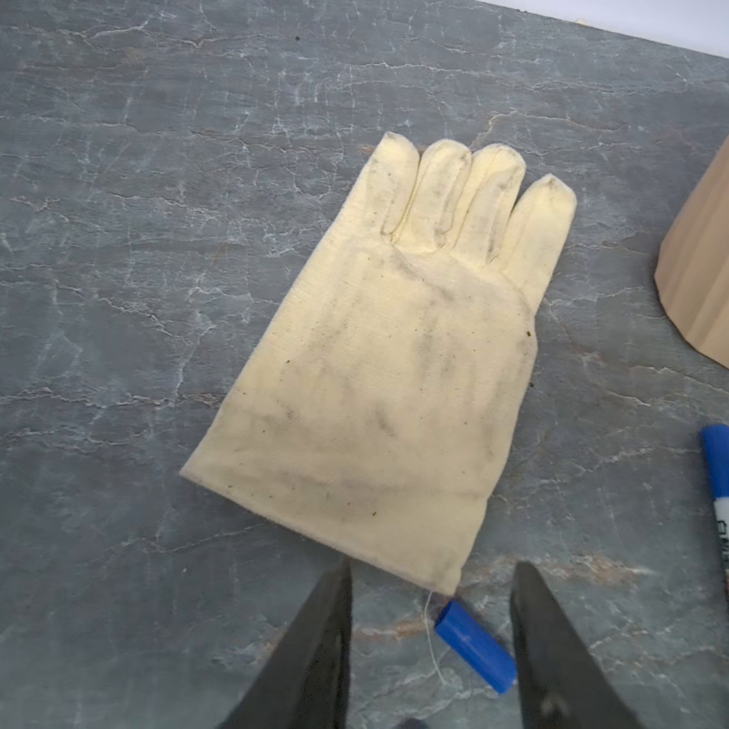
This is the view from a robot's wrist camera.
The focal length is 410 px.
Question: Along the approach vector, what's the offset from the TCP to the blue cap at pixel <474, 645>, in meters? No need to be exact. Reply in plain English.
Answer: The forward offset of the blue cap at pixel <474, 645> from the gripper's fingertips along the gripper's pointing direction is 0.04m.

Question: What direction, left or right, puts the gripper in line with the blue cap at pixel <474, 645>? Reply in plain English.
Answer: To line up with the blue cap at pixel <474, 645>, the gripper must shift right.

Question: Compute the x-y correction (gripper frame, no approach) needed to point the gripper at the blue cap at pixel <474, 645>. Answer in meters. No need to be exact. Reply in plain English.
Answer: The in-plane displacement from the gripper axis to the blue cap at pixel <474, 645> amounts to 0.02m right and 0.08m down.

